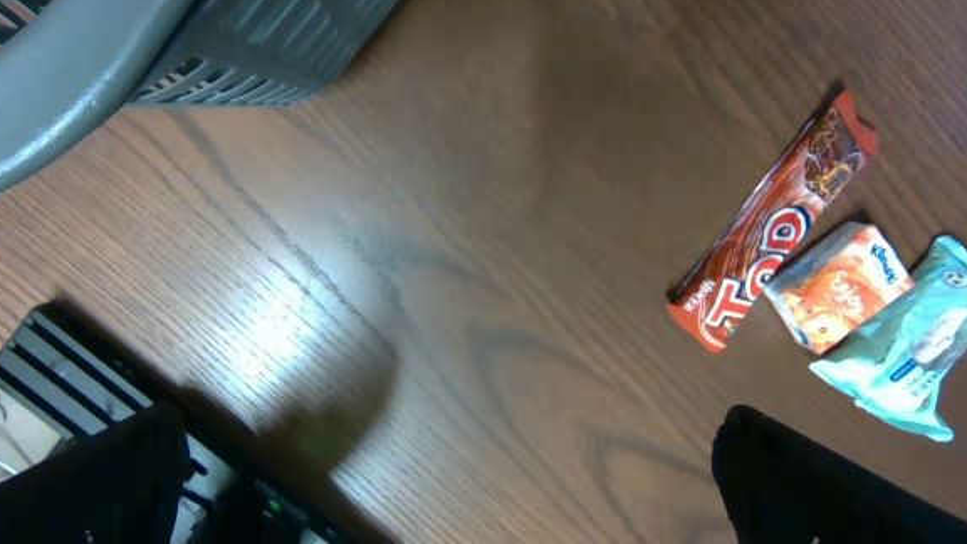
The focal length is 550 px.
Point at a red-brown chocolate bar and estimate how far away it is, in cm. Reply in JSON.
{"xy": [831, 150], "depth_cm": 33.6}
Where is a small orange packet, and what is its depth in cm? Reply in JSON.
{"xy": [826, 292], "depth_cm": 33.4}
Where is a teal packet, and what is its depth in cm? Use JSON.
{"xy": [893, 358], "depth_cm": 33.5}
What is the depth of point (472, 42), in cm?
34.9
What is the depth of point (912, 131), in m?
0.35
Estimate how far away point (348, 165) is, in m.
0.36
